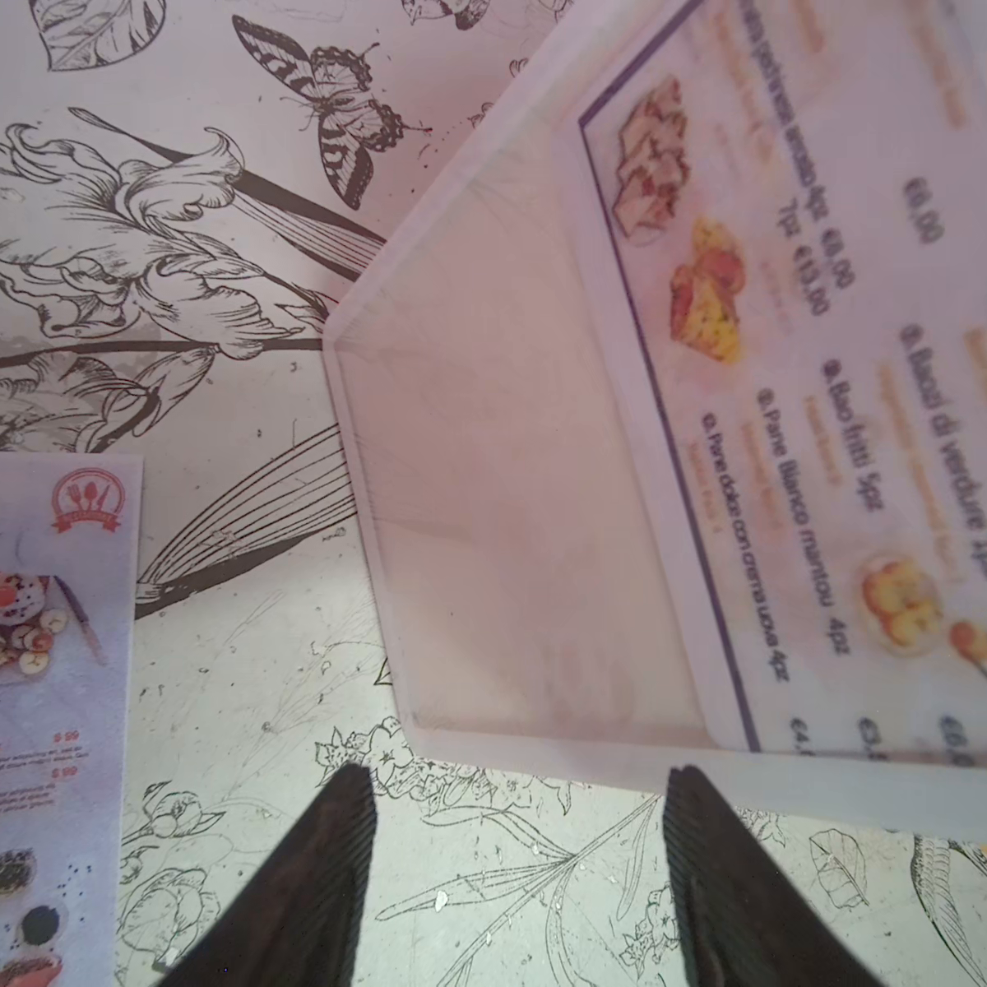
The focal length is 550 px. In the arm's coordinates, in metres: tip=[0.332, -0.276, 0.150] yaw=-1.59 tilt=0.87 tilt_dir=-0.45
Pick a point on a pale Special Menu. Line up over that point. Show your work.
Pale Special Menu: pixel (921, 581)
Where the gripper would land: (370, 725)
Error right in the image: about 0.048 m
Error up in the image: about 0.032 m
Image right, in the arm's axes = (cos(yaw), sin(yaw)) = (cos(-1.59), sin(-1.59)) = (-0.019, -1.000)
Image up, in the arm's axes = (-sin(yaw), cos(yaw)) = (1.000, -0.019)
Move = error right * image right + error up * image up = 0.048 * (-0.019, -1.000) + 0.032 * (1.000, -0.019) = (0.031, -0.049) m
New position = tip + move = (0.332, -0.276) + (0.031, -0.049) = (0.363, -0.325) m
Length of the move = sqrt(0.031^2 + (-0.049)^2) = 0.058 m
Already lined up (within 0.02 m)? 0.058 >= 0.02, so no
